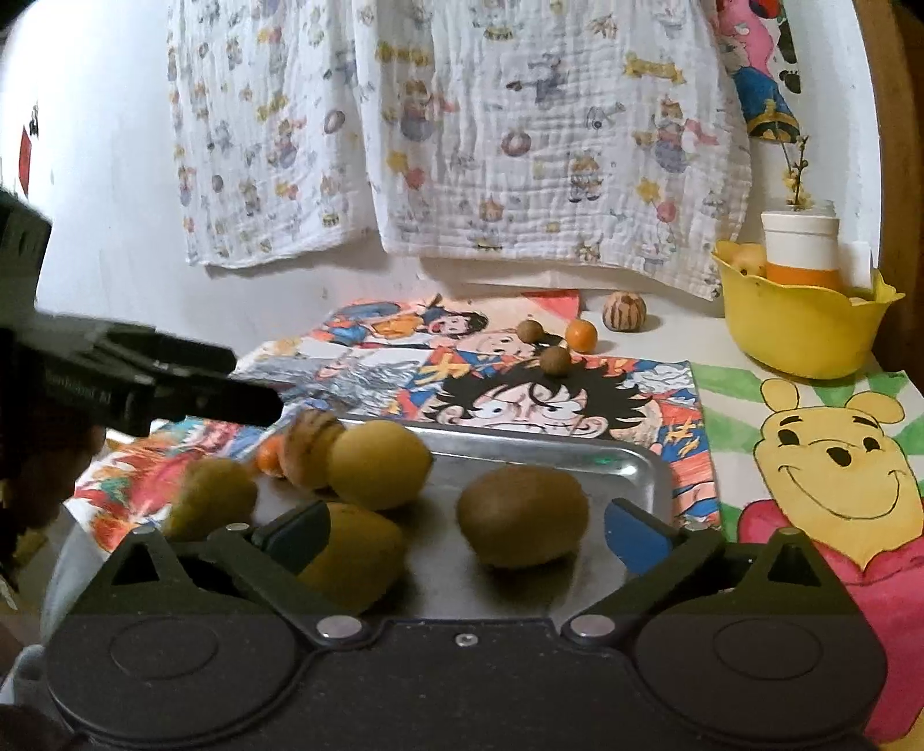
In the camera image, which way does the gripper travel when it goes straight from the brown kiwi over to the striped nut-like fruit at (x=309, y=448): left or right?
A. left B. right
A

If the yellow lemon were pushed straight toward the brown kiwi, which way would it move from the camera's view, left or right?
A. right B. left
A

